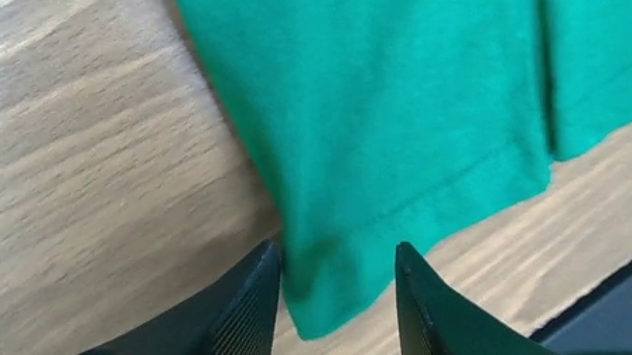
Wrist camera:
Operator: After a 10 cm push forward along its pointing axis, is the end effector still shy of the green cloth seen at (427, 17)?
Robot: No
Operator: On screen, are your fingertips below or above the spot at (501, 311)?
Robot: Above
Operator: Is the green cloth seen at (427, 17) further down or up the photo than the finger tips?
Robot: Up
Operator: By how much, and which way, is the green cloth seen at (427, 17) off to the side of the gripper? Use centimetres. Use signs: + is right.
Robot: 2.6
